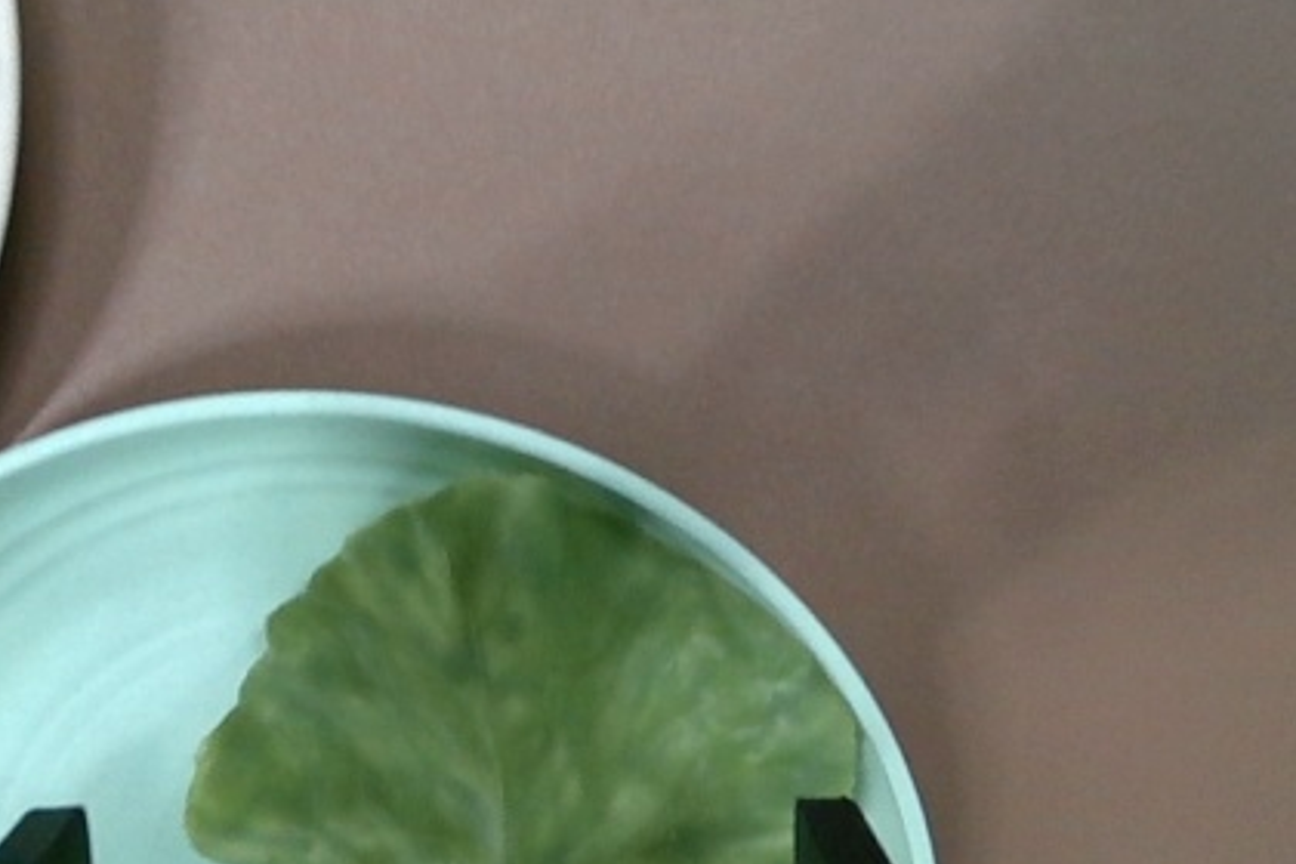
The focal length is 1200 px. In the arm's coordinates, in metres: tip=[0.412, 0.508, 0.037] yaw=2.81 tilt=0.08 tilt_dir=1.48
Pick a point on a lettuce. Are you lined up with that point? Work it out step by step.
Lettuce: at (523, 732)
Going straight down, the gripper lands at: (448, 801)
Gap right in the picture ≈ 0.010 m
Gap up in the picture ≈ 0.010 m
Picture right, in the arm's axes = (cos(yaw), sin(yaw)) = (cos(2.81), sin(2.81)) = (-0.946, 0.326)
Picture up, in the arm's axes = (-sin(yaw), cos(yaw)) = (-0.326, -0.946)
Move = gap right × picture right + gap up × picture up = 0.010 × (-0.946, 0.326) + 0.010 × (-0.326, -0.946) = (-0.013, -0.006) m
Target = tip + move = (0.412, 0.508) + (-0.013, -0.006) = (0.399, 0.502) m
Length of the move = √((-0.013)² + (-0.006)²) = 0.014 m
Lined up (within 0.02 m)? 0.014 < 0.02, so yes
